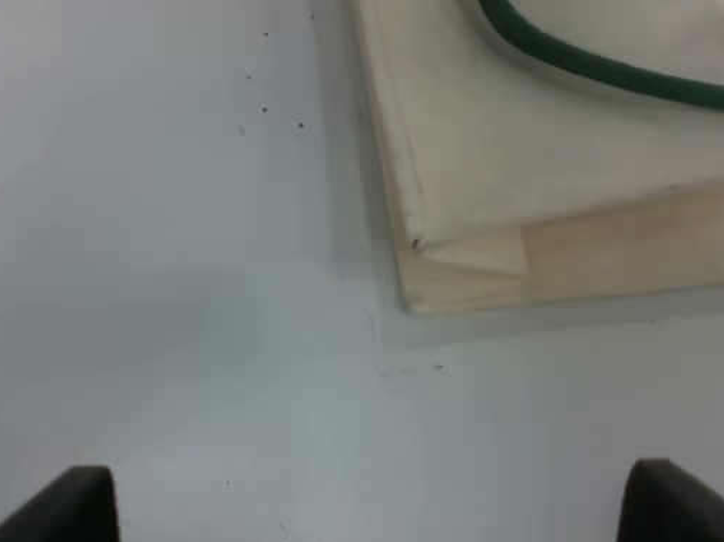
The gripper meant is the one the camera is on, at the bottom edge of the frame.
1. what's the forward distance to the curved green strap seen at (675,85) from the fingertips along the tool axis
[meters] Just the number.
0.286
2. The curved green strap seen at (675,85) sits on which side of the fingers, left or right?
right
